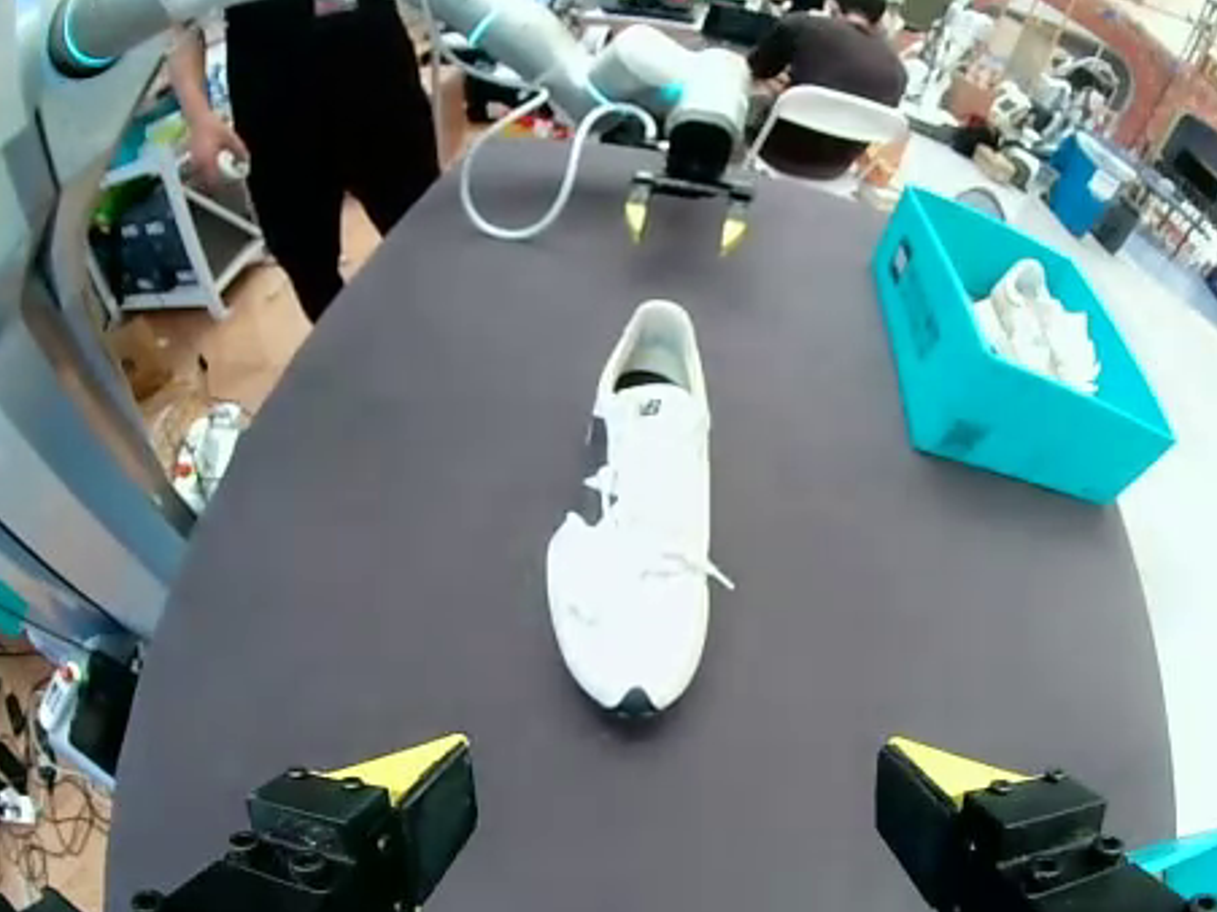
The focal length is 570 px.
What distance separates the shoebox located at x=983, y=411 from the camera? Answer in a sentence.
Seen from the camera, the shoebox located at x=983, y=411 lies at a depth of 47.1 cm.
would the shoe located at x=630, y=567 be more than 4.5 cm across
Yes
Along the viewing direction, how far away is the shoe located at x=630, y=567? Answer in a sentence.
The picture puts the shoe located at x=630, y=567 at a depth of 33.9 cm.
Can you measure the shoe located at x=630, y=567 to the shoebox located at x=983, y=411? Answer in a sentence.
The real-world distance between the shoe located at x=630, y=567 and the shoebox located at x=983, y=411 is approximately 36.9 cm.
